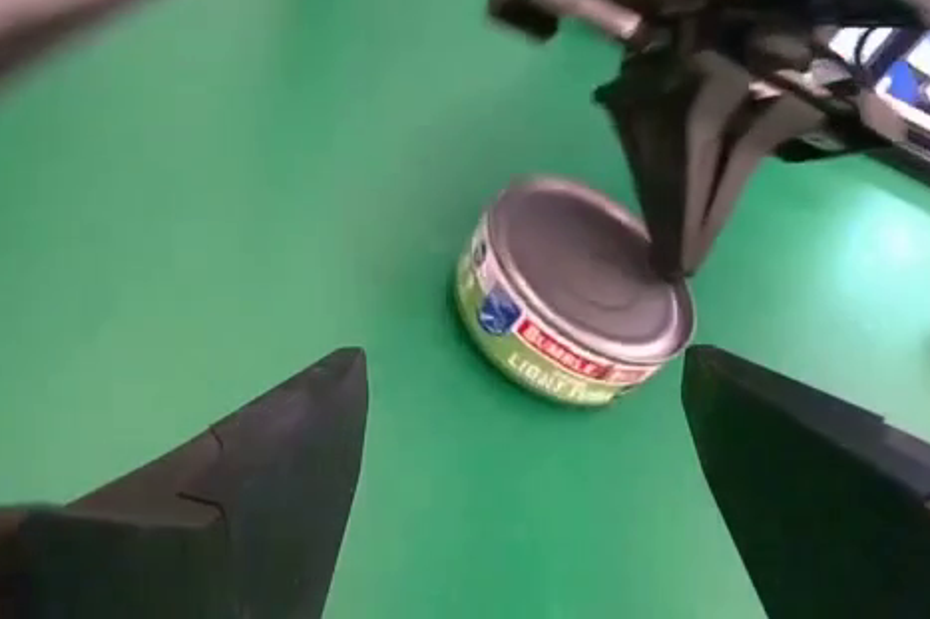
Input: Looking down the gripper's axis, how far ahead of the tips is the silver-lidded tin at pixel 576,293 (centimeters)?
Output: 10.0 cm
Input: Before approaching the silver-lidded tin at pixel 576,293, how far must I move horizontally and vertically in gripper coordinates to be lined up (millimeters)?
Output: right: 22 mm; down: 28 mm
